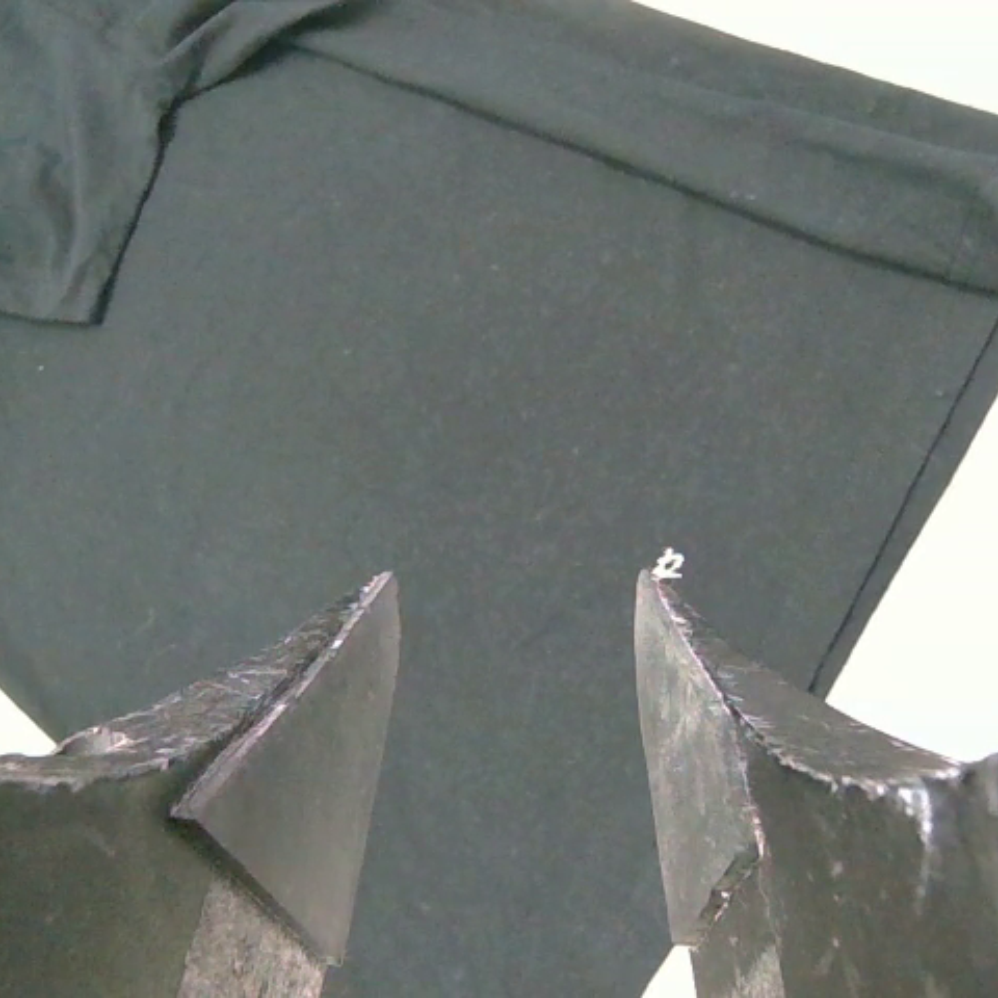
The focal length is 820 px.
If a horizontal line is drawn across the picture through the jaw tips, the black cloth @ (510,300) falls above it.
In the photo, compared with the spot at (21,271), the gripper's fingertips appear lower.
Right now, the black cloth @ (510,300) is 8.7 inches from the gripper tips.
